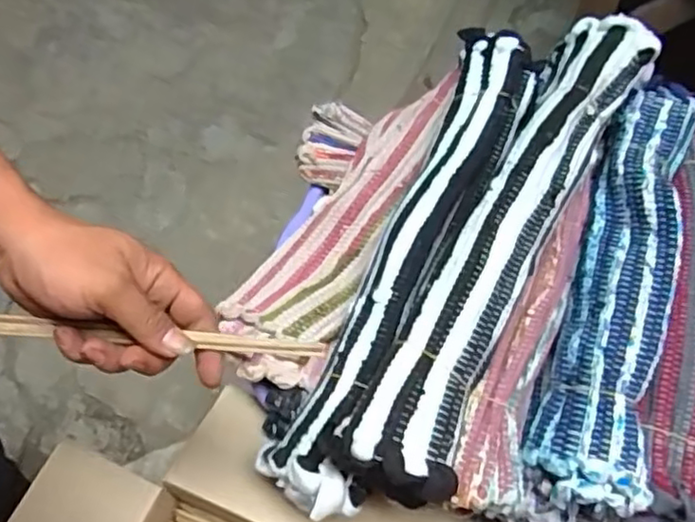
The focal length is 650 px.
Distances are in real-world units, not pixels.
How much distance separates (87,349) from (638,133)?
1.550ft

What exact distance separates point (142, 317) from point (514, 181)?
0.917 feet

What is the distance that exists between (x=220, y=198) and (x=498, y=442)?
39.02 inches

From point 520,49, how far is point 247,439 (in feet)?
1.37

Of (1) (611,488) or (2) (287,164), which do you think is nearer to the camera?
(1) (611,488)

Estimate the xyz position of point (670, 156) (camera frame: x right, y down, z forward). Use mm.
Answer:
(275, -89, 557)

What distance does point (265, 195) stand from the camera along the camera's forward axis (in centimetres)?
134.6

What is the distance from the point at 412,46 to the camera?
1.58 metres

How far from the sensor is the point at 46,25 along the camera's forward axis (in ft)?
5.08

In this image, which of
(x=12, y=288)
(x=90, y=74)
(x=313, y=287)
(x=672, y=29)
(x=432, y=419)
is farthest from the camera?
(x=90, y=74)

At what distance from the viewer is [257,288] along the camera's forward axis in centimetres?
58.4

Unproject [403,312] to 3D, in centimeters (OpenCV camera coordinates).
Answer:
(4.3, 3.9, 49.5)

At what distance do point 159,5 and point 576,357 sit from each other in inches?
55.89

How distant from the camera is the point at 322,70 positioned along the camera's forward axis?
1.52m

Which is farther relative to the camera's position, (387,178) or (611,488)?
(387,178)

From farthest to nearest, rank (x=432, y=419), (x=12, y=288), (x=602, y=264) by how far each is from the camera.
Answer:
(x=602, y=264), (x=432, y=419), (x=12, y=288)

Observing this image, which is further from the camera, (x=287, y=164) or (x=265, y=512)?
(x=287, y=164)

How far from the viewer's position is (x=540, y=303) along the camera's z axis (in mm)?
535

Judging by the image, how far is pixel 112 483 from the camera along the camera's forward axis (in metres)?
0.53

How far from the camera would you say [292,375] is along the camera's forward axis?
0.54m

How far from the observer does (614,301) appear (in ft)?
1.63

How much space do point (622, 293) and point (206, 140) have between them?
107.3 centimetres

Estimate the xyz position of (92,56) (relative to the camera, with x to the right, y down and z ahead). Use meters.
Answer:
(-0.598, -0.479, 1.527)
